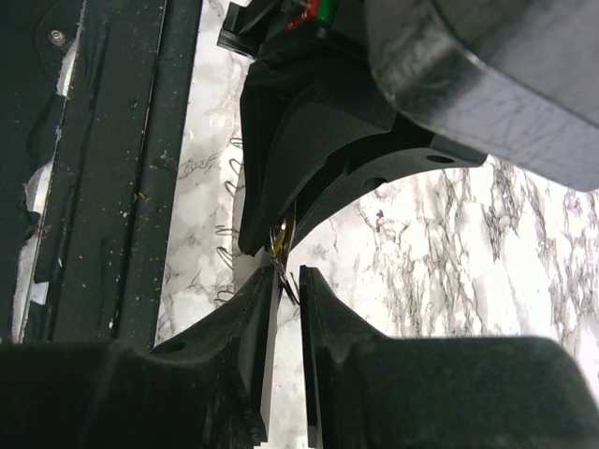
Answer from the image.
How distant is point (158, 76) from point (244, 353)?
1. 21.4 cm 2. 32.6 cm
2
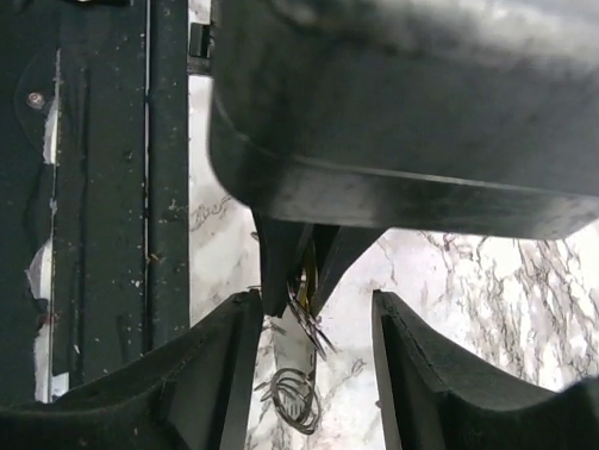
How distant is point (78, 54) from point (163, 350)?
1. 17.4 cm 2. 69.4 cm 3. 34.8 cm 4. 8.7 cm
3
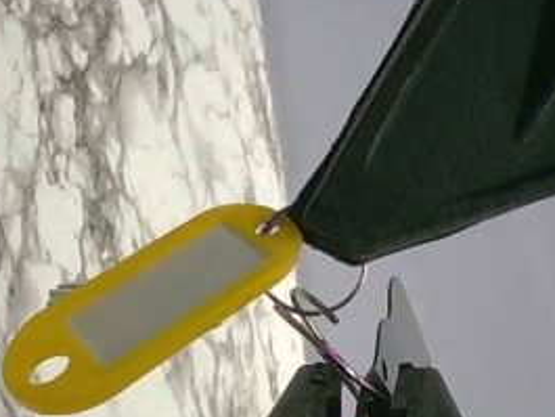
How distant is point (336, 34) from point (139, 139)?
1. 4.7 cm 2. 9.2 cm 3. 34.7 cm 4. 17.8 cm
3
